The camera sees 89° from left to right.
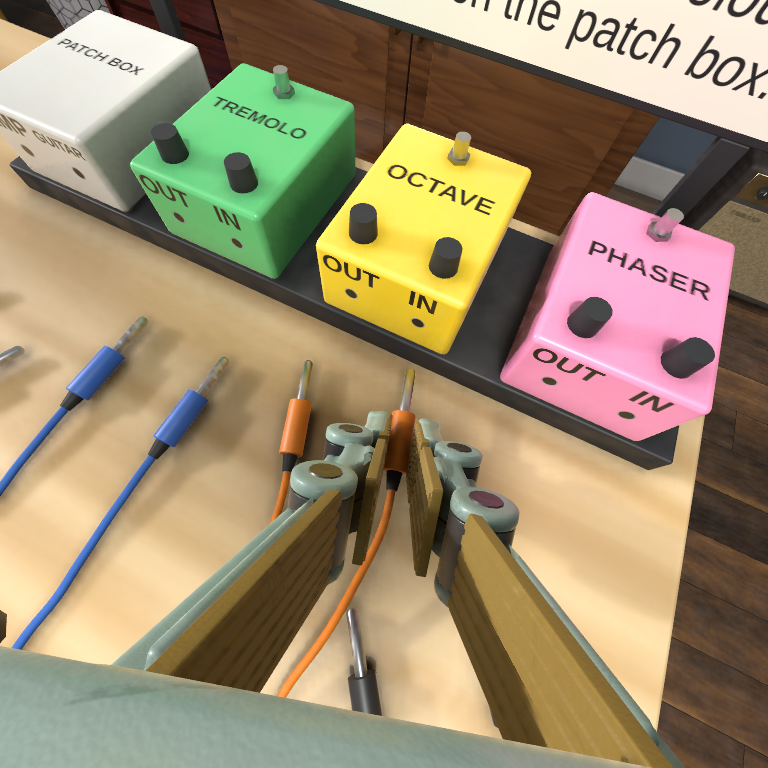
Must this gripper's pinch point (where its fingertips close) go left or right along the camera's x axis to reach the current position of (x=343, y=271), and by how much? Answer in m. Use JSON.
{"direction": "left", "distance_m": 0.030}

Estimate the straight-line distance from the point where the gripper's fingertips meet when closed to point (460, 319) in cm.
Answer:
8.0

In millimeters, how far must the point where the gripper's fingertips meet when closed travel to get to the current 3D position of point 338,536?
82

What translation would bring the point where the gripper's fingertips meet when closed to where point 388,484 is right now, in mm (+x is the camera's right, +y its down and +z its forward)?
(-5, 17, 14)

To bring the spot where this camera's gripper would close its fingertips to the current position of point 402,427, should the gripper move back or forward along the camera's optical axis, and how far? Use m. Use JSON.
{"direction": "forward", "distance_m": 0.022}

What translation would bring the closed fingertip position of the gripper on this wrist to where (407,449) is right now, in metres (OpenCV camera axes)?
(0.005, -0.001, 0.019)

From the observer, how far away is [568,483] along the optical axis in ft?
0.798

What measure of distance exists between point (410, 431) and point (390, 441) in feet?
0.042

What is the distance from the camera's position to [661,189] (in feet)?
4.788

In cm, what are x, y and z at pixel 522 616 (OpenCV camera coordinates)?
(2.9, 4.8, 8.0)

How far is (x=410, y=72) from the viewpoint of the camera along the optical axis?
1033 mm

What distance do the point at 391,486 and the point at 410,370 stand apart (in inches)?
2.77

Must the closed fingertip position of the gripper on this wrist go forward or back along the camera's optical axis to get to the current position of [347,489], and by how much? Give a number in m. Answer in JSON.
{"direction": "back", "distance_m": 0.080}

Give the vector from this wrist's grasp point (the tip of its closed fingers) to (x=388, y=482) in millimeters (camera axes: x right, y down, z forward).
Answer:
(-5, 16, 14)

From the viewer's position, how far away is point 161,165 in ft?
0.740

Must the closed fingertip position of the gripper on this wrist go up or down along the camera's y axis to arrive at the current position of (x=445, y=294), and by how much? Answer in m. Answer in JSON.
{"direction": "up", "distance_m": 0.083}

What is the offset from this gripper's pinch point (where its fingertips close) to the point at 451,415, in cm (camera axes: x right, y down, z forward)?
(3.7, -1.6, 6.0)

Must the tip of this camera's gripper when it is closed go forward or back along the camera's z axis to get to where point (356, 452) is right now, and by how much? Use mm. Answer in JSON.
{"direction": "back", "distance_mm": 45}

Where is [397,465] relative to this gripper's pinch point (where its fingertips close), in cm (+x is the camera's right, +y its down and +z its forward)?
(0.0, 0.7, 1.3)
